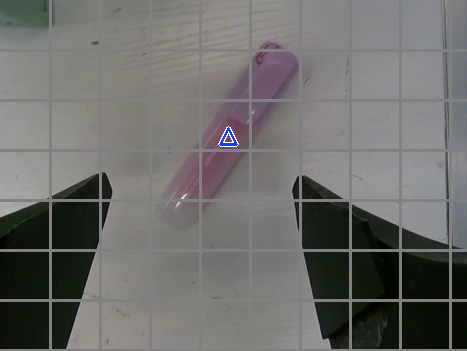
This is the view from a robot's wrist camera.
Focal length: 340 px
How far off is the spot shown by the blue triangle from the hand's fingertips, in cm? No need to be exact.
5 cm
